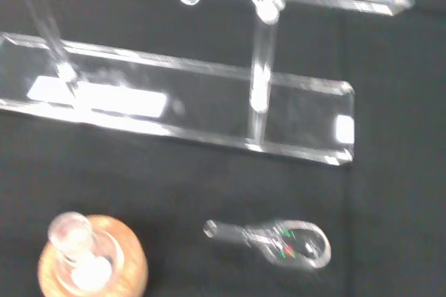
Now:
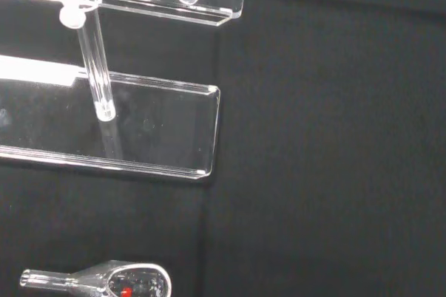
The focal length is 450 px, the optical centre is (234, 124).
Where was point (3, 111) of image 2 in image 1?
[177, 101]
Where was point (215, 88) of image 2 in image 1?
[348, 87]
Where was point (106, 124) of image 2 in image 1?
[259, 113]
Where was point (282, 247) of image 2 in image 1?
[421, 224]
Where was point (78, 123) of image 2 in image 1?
[235, 113]
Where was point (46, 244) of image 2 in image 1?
[219, 206]
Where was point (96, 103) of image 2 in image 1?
[252, 94]
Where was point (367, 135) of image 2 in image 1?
out of view
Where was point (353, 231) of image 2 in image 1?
out of view
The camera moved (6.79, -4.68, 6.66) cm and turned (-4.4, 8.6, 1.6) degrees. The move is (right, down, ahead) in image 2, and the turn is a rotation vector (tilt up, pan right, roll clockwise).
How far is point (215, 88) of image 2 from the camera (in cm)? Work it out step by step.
Match in image 1: (348, 87)
Lens distortion: small
Corrected for the turn = (348, 87) rotated by (4.4, -8.6, -1.6) degrees = (277, 51)
Shift in x = 277 − 215 = 62 px
Pixels from centre = 277 − 234 = 43 px
Depth = (focal length × move right − pixels from centre × move ahead) / shift = (450 × 6.79 − 43 × 6.66) / 62 = (3055.5 − 286.38) / 62 = 2769.12 / 62 = 44.7 cm
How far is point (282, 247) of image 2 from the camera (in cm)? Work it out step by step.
Match in image 1: (421, 224)
Lens distortion: small
Corrected for the turn = (421, 224) rotated by (4.4, -8.6, -1.6) degrees = (346, 180)
Shift in y = 180 − 247 = -67 px
Pixels from centre = 180 − 124 = 56 px
Depth = (focal length × move down − pixels from centre × move ahead) / shift = (450 × (-4.68) − 56 × 6.66) / (-67) = (-2106 − 372.96) / (-67) = -2478.96 / (-67) = 37.0 cm
